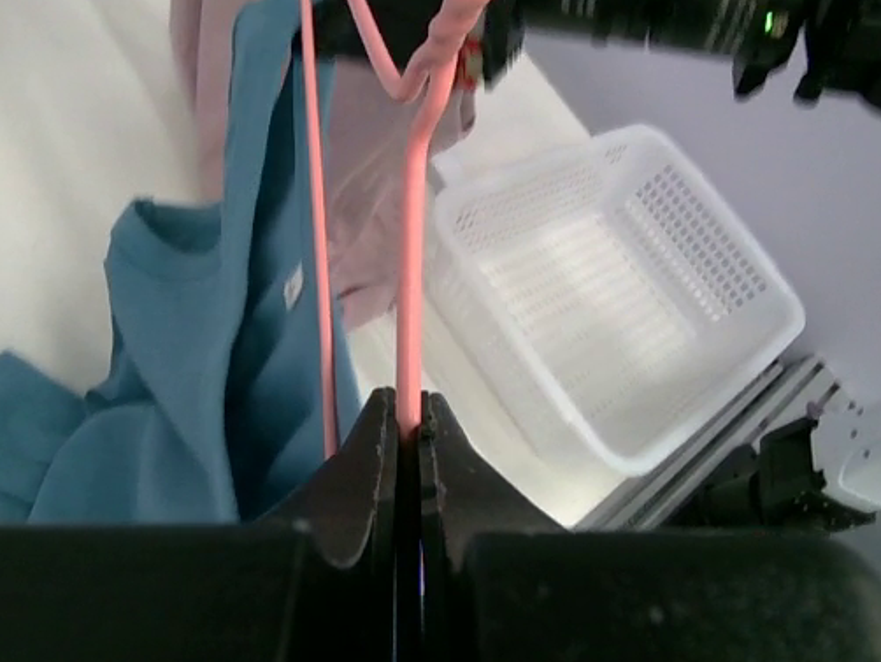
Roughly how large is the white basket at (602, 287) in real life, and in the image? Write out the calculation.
True size: about 26.0 cm
Edge pixels: (512, 168), (703, 422)
Size in the image = sqrt((703 - 512)^2 + (422 - 168)^2) = 318 px
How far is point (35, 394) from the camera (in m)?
0.435
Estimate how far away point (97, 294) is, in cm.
49.1
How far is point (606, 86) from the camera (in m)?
0.904
